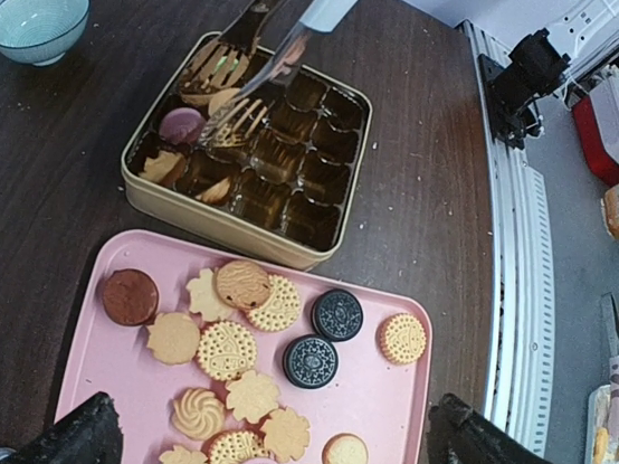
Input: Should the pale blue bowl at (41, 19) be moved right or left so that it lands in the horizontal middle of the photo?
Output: Right.
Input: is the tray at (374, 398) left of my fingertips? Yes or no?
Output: No.
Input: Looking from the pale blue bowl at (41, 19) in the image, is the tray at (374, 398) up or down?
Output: Down.
